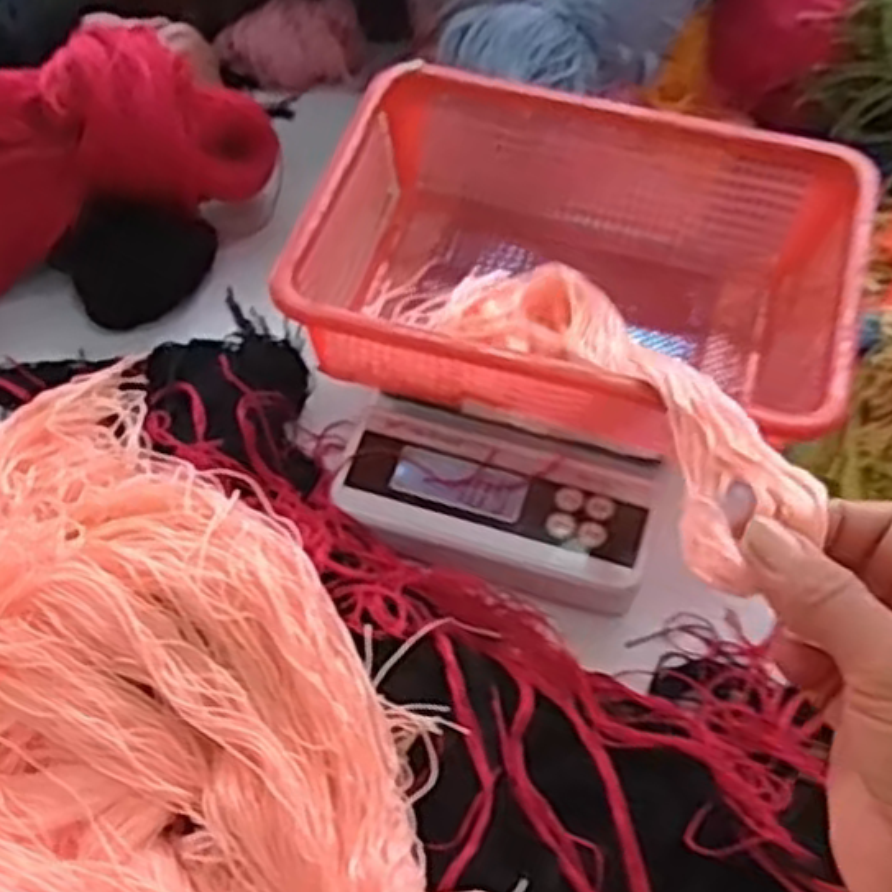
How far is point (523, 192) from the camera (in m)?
0.49
